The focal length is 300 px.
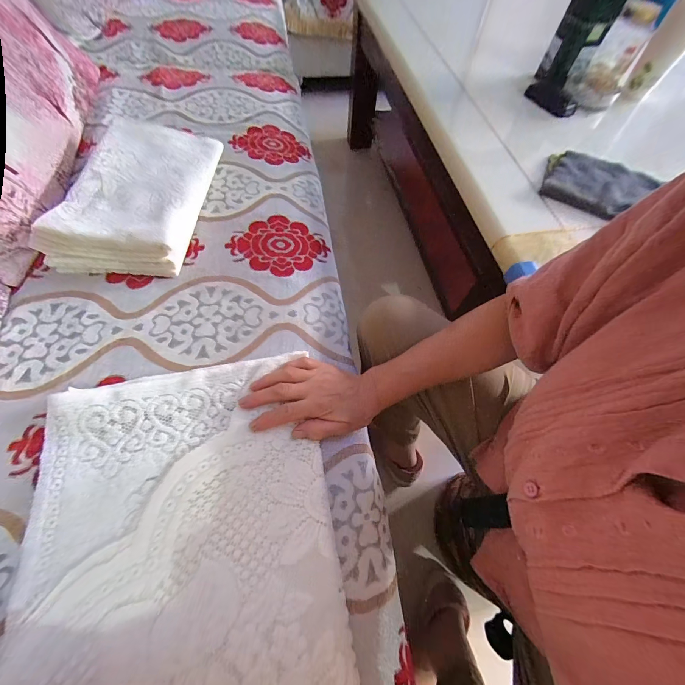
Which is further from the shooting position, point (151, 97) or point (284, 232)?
point (151, 97)

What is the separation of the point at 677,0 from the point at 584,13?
0.573 ft

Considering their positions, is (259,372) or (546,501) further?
(259,372)

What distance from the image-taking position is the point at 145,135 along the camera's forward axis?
564 millimetres

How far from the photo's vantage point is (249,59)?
830mm

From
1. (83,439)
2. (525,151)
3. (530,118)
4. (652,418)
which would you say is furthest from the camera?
(525,151)

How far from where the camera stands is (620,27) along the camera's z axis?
1.989 feet

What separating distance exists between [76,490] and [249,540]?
202 mm

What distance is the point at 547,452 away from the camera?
0.24 metres

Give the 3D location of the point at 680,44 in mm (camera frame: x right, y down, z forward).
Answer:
(680, -599, 607)

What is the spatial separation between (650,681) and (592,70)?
0.99m

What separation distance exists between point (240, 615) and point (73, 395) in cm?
31.7

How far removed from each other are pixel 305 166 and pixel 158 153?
0.28m

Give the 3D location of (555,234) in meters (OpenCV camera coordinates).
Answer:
(0.323, -0.164, 0.459)

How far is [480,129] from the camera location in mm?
782

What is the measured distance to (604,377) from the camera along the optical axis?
0.714ft

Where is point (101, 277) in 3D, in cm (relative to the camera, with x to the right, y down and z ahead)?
(-38.0, -10.2, 47.7)

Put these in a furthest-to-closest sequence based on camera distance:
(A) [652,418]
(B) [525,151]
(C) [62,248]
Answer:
(B) [525,151]
(C) [62,248]
(A) [652,418]

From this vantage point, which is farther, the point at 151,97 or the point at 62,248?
the point at 151,97

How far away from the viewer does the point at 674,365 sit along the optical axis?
176 mm

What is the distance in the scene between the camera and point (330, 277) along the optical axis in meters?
0.53

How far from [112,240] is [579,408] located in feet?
1.90

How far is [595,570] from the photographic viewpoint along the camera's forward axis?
0.658 ft
